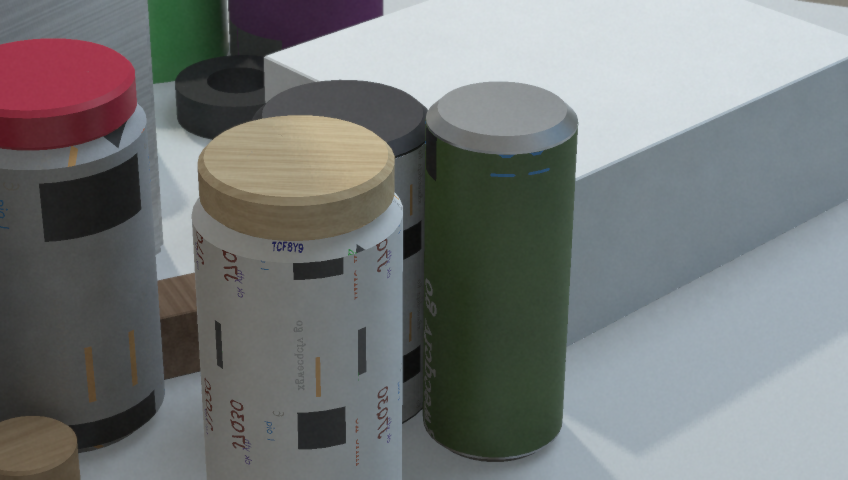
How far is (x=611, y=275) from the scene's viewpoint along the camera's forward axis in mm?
777

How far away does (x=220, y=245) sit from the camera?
1.907 feet

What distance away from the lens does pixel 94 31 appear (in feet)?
2.50

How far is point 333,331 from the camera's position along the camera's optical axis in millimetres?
588

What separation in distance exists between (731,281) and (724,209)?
1.25 inches

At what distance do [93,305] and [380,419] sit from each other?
0.12 m

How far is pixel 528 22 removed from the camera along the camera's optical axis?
876 millimetres

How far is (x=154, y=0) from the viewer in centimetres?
97.8

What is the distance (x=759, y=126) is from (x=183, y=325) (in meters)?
0.26

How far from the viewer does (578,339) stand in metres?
0.78

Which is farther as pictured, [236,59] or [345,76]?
[236,59]

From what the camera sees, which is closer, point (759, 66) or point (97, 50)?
point (97, 50)

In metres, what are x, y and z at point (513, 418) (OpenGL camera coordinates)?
(0.033, -0.065, -0.690)

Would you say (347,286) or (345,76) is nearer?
(347,286)

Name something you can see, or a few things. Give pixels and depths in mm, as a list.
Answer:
- can (497, 268): 659 mm

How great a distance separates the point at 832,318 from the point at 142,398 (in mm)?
291

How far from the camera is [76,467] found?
67.5 cm

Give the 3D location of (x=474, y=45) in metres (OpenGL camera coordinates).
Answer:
(0.023, 0.087, -0.851)
